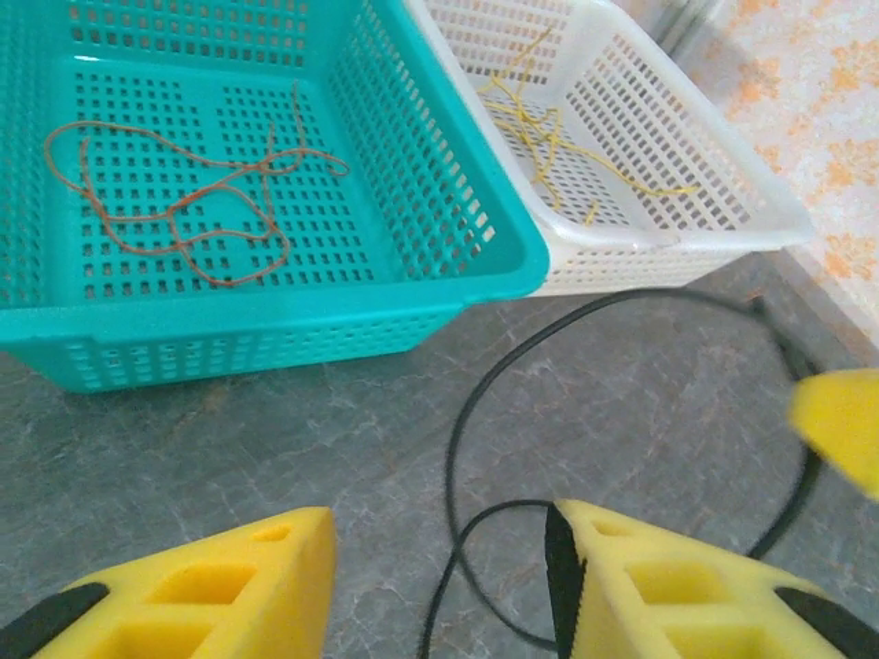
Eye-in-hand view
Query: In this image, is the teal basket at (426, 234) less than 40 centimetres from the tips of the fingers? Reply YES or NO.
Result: YES
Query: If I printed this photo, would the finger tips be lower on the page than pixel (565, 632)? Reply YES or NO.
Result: NO
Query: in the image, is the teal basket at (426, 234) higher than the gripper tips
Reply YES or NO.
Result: YES
